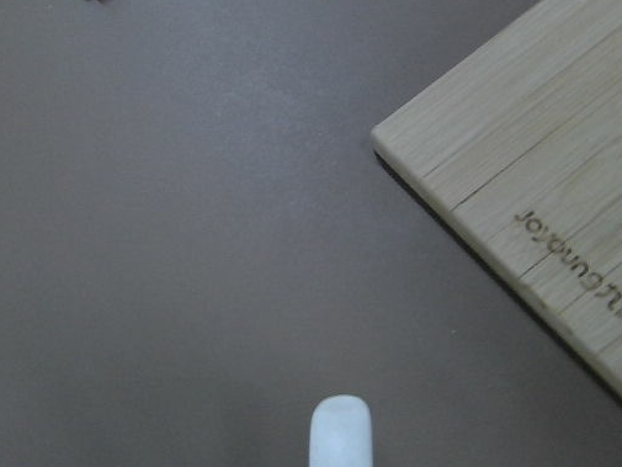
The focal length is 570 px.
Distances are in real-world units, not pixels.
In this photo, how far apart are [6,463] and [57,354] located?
0.196ft

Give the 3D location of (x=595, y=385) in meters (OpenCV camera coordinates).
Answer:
(0.126, 0.067, 0.257)

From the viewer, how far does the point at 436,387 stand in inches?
10.53

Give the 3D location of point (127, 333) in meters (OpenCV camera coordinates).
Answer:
(-0.099, 0.054, 0.304)

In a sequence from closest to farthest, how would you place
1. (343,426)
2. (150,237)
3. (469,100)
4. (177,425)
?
(343,426)
(177,425)
(469,100)
(150,237)

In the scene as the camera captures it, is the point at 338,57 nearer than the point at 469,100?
No

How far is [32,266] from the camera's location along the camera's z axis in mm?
330

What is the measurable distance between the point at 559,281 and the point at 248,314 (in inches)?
5.92

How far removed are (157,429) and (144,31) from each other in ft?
0.846

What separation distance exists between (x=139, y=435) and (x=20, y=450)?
0.219 ft

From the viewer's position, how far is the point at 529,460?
0.250 metres

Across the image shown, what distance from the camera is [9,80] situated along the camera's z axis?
388 millimetres

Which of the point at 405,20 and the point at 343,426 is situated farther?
the point at 405,20

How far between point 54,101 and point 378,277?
0.808ft

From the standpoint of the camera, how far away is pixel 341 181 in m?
0.315

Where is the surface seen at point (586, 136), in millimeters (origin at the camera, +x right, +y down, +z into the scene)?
(134, -47, 282)

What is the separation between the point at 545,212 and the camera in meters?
0.272

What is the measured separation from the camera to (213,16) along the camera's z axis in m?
0.377

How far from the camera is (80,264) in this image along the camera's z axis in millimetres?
325

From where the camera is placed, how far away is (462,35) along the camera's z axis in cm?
33.7

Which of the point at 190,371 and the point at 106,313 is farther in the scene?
the point at 106,313

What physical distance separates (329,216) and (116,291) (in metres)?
0.126

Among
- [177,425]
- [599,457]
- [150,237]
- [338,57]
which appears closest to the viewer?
[599,457]
